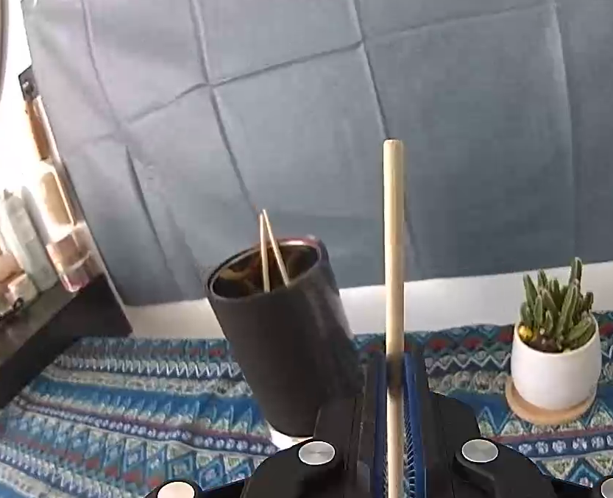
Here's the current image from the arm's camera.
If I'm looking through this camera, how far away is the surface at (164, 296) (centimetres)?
approximately 78.2 centimetres
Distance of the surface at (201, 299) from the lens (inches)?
approximately 29.3 inches
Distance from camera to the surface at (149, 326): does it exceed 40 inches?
no
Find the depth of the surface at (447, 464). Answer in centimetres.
approximately 7.7 centimetres
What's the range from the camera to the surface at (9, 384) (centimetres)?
approximately 60.9 centimetres
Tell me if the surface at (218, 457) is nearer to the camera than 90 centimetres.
yes
